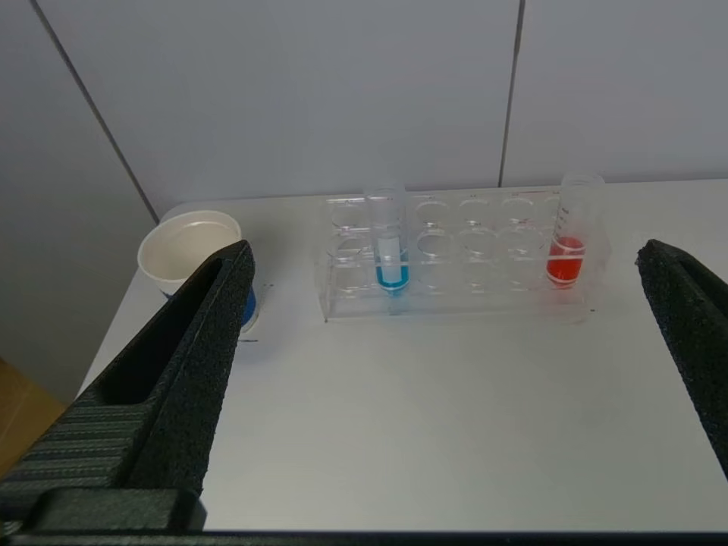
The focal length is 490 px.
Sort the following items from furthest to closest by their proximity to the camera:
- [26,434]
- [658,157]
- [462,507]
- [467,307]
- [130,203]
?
[26,434], [130,203], [658,157], [467,307], [462,507]

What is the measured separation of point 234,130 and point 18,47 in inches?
7.54

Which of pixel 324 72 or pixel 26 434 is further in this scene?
pixel 26 434

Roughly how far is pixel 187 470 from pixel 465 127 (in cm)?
46.2

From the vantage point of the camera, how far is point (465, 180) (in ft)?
1.770

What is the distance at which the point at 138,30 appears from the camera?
0.438 metres

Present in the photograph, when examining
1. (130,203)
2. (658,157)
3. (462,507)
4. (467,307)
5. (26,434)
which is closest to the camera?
(462,507)

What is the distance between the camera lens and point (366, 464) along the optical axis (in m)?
0.354

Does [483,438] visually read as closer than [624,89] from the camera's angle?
Yes

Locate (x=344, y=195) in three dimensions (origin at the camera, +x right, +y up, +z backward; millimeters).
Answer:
(-20, 88, -559)

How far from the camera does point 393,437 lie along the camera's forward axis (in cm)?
36.4

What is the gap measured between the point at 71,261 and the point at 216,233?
372mm

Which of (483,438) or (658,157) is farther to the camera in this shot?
(658,157)

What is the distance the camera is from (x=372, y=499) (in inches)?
13.26

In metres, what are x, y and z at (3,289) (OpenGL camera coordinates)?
(-0.522, -0.024, -0.754)

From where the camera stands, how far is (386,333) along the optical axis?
1.398ft

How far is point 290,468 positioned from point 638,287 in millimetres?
337

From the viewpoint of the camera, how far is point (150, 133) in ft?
1.694

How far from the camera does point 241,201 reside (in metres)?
0.569

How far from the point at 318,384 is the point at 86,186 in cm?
38.4

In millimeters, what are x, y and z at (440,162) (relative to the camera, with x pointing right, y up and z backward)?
(84, 119, -523)

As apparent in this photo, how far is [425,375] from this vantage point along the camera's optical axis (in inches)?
15.53

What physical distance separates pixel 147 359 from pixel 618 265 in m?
0.460
